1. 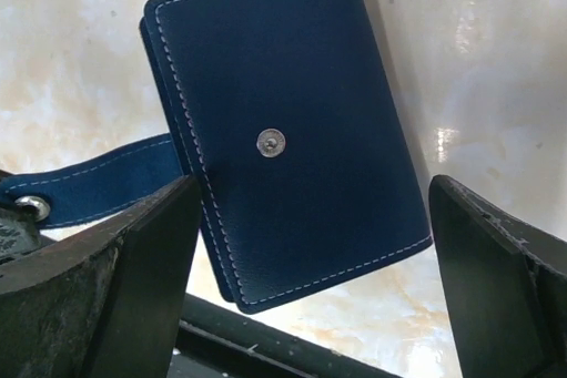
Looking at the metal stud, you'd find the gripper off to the right in this shot.
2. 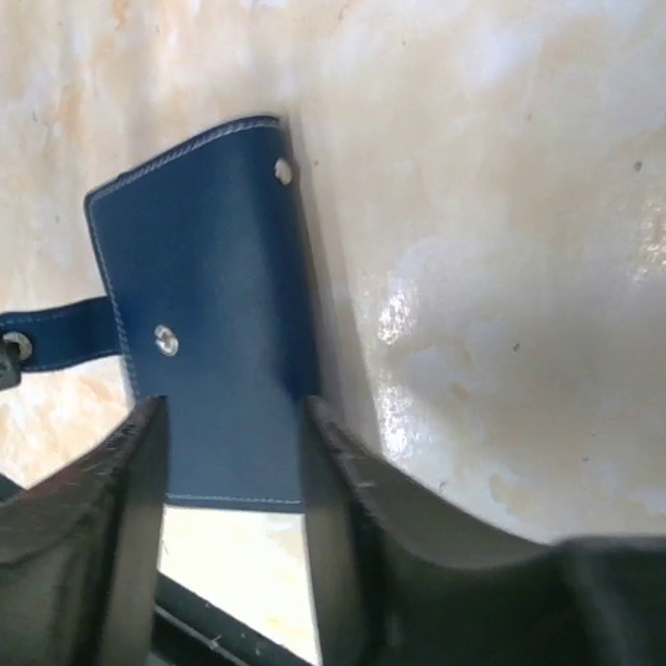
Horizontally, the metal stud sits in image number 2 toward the left.
